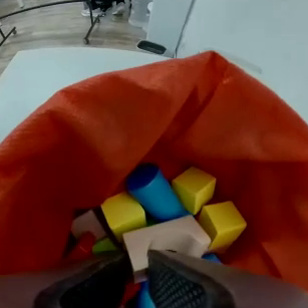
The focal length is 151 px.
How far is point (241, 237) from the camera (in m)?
0.118
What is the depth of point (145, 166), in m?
0.119
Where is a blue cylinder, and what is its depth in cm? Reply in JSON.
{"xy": [155, 190], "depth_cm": 11.4}
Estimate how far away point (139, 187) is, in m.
0.112
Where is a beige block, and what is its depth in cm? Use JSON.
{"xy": [168, 234], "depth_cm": 12.0}
